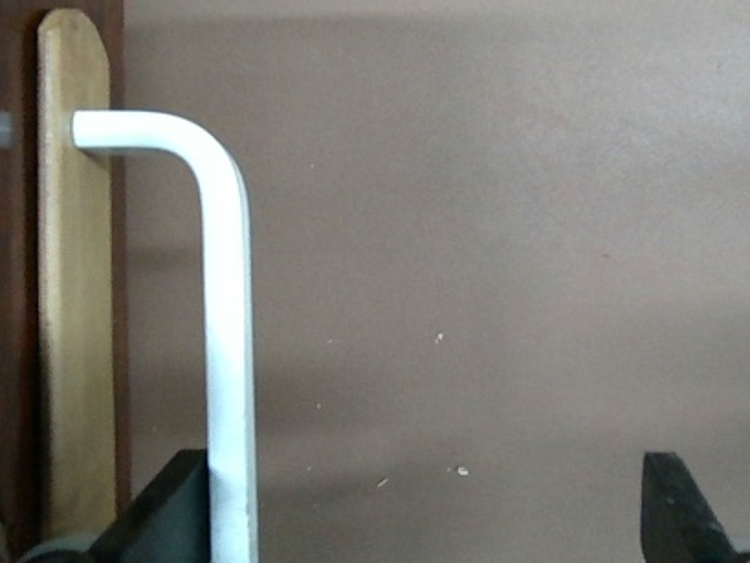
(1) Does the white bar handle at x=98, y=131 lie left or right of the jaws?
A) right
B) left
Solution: B
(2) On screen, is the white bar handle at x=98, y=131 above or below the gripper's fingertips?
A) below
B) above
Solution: B
